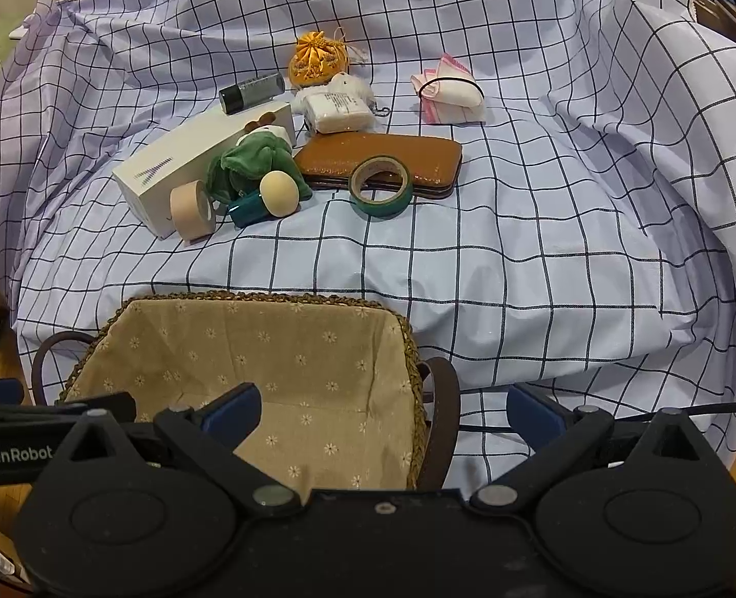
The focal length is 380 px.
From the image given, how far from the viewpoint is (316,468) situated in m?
0.260

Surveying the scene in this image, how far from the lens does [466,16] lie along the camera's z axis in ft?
1.285

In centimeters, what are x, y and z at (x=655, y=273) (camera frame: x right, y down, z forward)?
(21.5, -1.8, 22.8)

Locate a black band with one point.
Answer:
(449,78)

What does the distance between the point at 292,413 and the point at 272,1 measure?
521 millimetres

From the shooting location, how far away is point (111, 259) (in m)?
0.305

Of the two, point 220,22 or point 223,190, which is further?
point 220,22

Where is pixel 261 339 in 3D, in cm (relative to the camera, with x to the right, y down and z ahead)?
(-7.9, 3.0, 27.5)

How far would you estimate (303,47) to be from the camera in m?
0.425

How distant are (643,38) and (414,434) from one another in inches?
13.31

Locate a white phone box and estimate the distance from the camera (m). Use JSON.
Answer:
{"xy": [183, 161], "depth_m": 0.296}

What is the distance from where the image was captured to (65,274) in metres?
0.312

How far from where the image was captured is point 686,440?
0.196 feet

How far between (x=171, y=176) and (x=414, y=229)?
212 mm

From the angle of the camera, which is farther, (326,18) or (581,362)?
(326,18)

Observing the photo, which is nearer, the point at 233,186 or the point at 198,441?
the point at 198,441

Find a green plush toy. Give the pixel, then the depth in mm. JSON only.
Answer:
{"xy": [250, 163], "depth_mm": 286}

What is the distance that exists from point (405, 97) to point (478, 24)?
14.7cm

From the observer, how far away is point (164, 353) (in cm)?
28.7

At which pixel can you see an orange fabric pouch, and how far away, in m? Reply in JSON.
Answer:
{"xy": [319, 58], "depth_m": 0.422}

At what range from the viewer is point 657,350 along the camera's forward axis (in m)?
0.225
